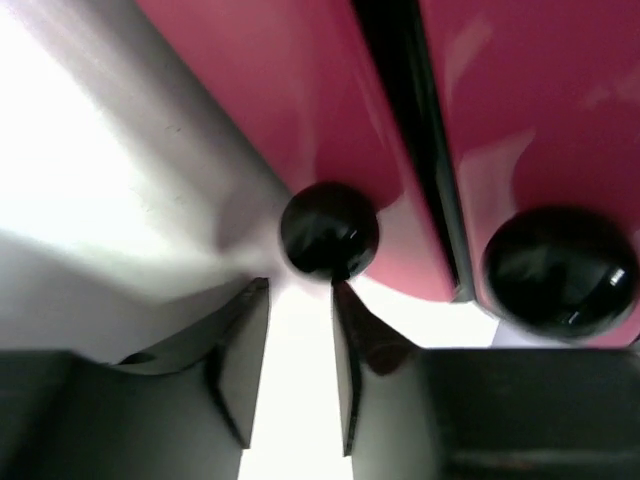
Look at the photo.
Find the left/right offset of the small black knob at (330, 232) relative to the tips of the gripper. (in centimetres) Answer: right: 1.0
